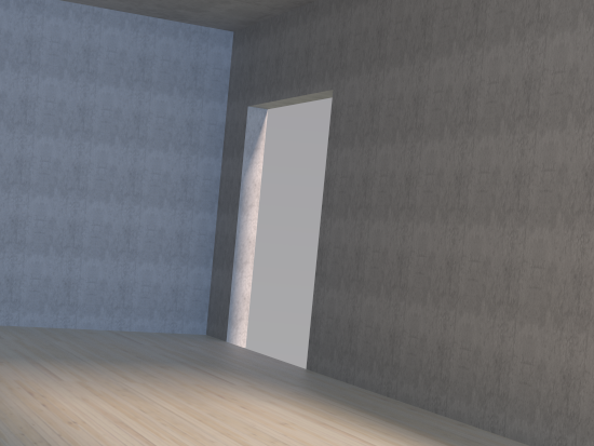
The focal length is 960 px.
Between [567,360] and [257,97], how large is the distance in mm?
4140

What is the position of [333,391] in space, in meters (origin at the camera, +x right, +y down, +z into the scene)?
(0.23, 1.08, 6.12)

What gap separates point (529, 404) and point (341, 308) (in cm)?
193

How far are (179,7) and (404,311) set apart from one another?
11.2ft

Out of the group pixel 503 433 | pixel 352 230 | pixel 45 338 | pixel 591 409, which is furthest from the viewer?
pixel 45 338

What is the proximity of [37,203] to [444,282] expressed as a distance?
3.81 m

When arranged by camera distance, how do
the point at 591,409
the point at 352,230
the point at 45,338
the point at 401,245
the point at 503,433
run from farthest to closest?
1. the point at 45,338
2. the point at 352,230
3. the point at 401,245
4. the point at 503,433
5. the point at 591,409

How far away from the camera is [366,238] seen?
6518 mm

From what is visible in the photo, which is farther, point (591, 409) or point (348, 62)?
point (348, 62)

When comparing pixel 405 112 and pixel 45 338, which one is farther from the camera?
pixel 45 338

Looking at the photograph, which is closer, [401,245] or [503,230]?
[503,230]

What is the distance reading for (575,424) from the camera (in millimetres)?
4749

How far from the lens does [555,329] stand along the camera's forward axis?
4927mm

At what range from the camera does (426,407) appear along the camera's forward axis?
18.9 feet

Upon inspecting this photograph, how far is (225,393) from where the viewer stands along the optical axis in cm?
560

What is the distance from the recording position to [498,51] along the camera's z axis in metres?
5.53

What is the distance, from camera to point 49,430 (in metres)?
4.13

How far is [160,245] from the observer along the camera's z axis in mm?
8489

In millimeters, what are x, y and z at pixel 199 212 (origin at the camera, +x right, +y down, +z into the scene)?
(-886, -98, 8657)

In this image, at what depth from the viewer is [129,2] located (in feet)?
26.0

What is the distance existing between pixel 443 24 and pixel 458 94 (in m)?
0.50

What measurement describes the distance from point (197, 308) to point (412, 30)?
351cm

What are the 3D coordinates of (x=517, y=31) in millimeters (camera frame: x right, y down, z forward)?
(1185, -1029, 5406)
